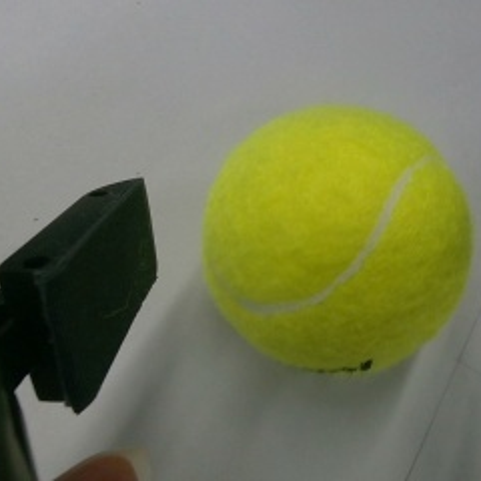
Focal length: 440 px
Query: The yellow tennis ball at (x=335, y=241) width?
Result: 58 mm
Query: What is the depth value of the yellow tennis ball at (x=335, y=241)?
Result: 80 mm
